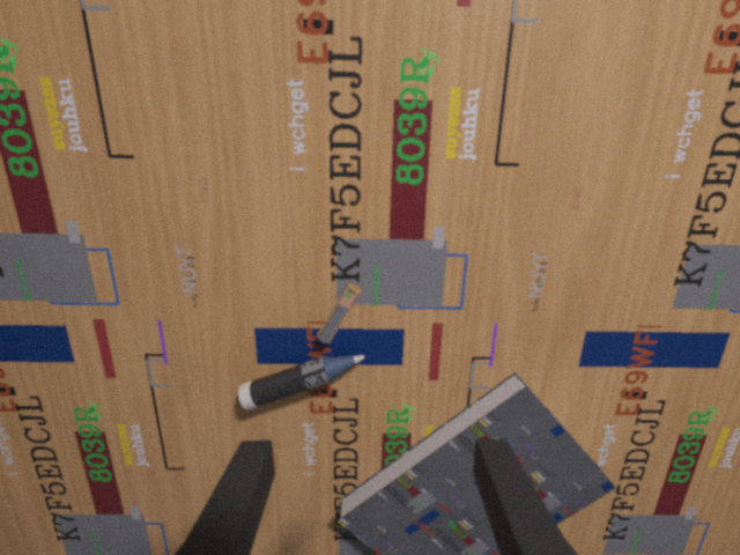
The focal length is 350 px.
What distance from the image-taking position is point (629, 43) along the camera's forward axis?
20.4 centimetres

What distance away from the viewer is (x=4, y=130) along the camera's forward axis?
0.212 metres

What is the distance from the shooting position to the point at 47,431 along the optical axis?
0.274 metres

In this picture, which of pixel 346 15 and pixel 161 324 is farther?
pixel 161 324

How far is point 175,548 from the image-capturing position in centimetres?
31.1

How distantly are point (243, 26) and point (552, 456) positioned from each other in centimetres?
35.1

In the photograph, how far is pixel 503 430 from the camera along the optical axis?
10.12 inches

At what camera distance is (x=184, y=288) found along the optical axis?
0.242 meters

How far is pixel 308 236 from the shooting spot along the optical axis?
23.3 centimetres

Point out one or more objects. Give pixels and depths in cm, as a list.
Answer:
- battery (339, 313): 23.8 cm
- book (443, 487): 27.1 cm
- marker (294, 380): 24.4 cm

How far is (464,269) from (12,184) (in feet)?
0.967

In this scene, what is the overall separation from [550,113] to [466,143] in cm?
5.3

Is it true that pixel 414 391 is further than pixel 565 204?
Yes

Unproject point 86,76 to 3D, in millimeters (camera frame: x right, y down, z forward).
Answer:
(-165, -116, 205)

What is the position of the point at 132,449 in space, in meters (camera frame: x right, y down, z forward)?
(-0.189, 0.136, 0.280)

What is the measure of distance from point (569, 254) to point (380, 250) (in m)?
0.128

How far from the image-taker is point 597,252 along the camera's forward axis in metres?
0.240
